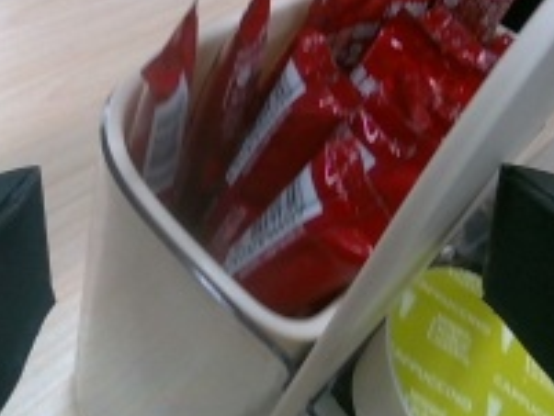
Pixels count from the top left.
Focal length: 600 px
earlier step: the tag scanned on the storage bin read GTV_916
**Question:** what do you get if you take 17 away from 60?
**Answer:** 43

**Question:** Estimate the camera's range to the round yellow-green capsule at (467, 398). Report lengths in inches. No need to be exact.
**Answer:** 5 inches.

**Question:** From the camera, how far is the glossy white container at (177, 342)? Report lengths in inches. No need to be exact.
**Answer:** 5 inches.

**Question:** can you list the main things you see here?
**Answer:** red packets, a cream-white holder, a green-lidded capsule, dark gripper fingers

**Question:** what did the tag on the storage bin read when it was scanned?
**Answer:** the tag read GTV_916.

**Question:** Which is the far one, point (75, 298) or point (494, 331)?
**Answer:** Point (75, 298).

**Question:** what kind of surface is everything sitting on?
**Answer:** a light, wood-look surface

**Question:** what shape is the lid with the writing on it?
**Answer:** the lid is round.

